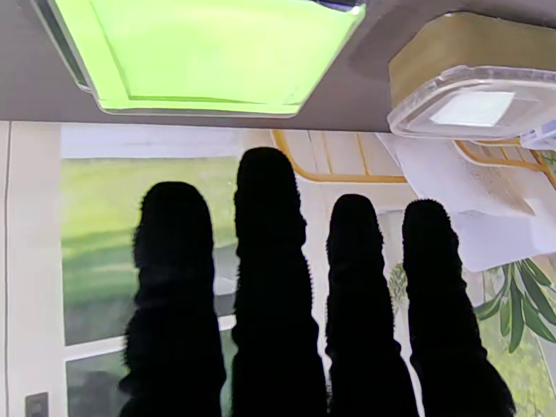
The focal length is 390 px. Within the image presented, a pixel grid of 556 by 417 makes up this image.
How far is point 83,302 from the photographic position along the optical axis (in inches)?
15.60

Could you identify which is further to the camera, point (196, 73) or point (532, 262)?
point (532, 262)

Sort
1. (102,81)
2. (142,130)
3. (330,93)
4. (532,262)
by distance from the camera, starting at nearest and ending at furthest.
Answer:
(102,81) < (330,93) < (142,130) < (532,262)

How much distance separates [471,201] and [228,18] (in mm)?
458

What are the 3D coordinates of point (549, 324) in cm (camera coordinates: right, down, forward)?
(36.9, 15.9, 47.6)

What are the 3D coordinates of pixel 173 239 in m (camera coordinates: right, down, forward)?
(-0.025, 0.008, 0.101)

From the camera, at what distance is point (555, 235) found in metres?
0.547

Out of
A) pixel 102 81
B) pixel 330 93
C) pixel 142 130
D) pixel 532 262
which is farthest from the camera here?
pixel 532 262

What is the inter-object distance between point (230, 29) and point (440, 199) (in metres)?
0.413

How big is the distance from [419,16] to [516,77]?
0.085 metres

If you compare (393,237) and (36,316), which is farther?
(393,237)

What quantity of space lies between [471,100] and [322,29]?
0.553 ft

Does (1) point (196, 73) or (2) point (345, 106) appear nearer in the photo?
(1) point (196, 73)

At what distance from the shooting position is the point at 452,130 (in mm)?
353

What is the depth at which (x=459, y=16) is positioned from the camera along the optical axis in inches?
10.54

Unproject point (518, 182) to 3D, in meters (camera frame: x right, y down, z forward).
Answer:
(0.379, -0.041, 0.561)

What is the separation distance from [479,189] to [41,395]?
55.5 centimetres

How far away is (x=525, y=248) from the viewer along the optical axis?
512 millimetres

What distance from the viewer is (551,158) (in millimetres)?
613

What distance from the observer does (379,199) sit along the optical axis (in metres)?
0.486

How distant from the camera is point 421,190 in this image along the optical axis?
1.640ft

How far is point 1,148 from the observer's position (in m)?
0.411

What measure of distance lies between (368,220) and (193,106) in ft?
0.538
